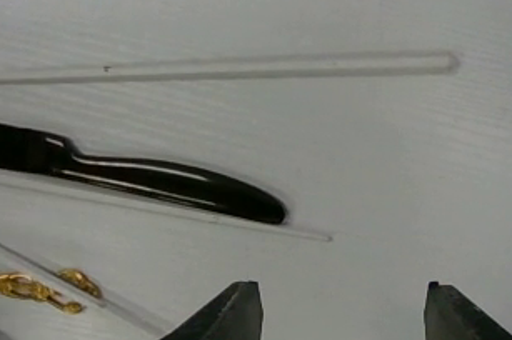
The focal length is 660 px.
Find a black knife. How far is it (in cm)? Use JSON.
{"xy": [64, 157], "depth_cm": 28.8}
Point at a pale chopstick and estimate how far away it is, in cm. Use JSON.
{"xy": [194, 65], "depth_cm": 27.8}
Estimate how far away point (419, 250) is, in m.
0.288
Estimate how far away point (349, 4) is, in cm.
27.1
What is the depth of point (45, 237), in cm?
29.6
